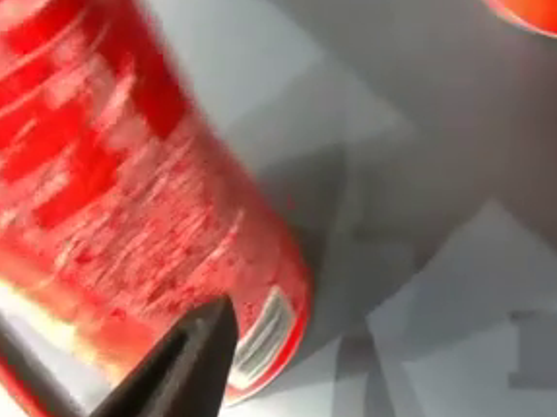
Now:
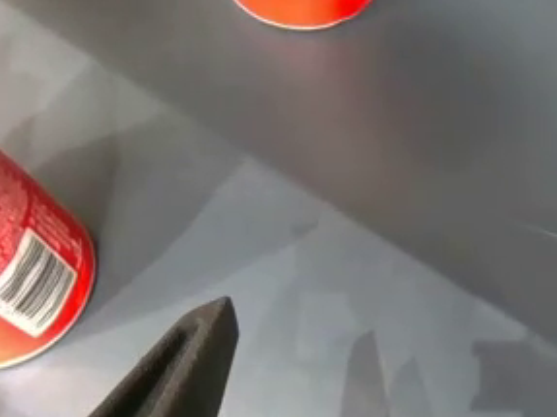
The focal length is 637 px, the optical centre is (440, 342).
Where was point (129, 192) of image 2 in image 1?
[352, 218]
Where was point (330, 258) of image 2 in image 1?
out of view
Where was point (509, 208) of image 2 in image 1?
out of view
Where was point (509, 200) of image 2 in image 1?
out of view
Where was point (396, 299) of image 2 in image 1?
out of view
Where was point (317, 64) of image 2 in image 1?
out of view
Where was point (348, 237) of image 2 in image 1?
out of view
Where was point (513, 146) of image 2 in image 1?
out of view
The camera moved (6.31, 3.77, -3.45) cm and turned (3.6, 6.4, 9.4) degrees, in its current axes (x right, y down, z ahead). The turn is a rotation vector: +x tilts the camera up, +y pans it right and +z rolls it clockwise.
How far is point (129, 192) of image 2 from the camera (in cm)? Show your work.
Match in image 1: (352, 218)
Lens distortion: small
Without the rotation = (352, 218) rotated by (-3.6, -6.4, -9.4) degrees = (263, 279)
Disparity in x = 263 - 129 = 134 px
Pixels from centre = 263 - 440 = -177 px
Depth = (focal length * move right - pixels from centre * move ahead) / disparity = (637 * 6.31 - (-177) * (-3.45)) / 134 = (4019.47 - 610.65) / 134 = 3408.82 / 134 = 25.4 cm
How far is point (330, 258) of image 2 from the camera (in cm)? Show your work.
Match in image 1: out of view, so can't triangulate
Estimated depth ~ 24.8 cm
